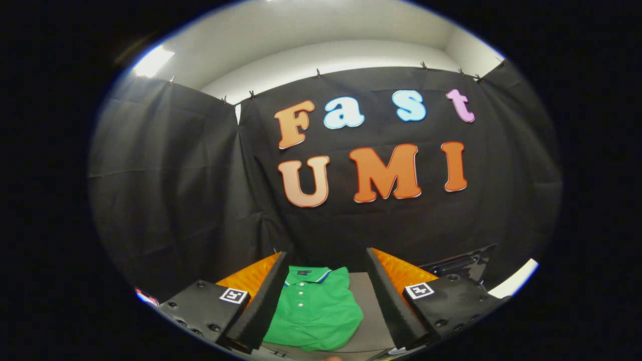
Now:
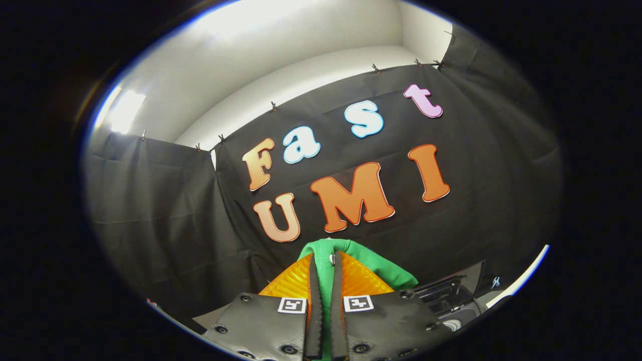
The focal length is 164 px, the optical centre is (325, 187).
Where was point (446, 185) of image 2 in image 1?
[465, 180]
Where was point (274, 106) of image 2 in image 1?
[318, 73]
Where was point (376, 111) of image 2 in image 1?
[421, 102]
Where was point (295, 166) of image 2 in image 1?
[335, 132]
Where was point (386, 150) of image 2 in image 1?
[424, 137]
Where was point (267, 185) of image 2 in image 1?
[300, 145]
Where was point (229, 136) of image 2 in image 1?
[261, 93]
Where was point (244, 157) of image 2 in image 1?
[276, 114]
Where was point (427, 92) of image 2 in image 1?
[465, 99]
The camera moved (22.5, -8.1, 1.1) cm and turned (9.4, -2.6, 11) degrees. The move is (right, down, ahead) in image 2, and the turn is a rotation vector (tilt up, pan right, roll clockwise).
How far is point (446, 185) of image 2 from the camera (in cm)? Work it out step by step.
In image 1: (465, 180)
Lens distortion: too large to triangulate
Depth by eye ≈ 67.7 cm
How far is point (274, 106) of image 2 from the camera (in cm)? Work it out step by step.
In image 1: (318, 73)
Lens distortion: too large to triangulate
Depth by eye ≈ 110.5 cm
